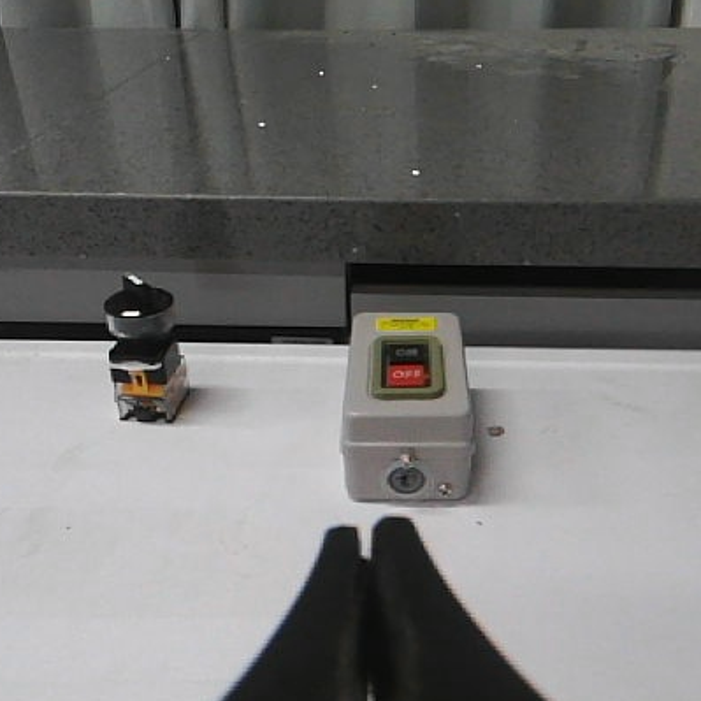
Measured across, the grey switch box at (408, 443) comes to 56 mm.
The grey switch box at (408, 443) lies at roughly 377 mm from the camera.
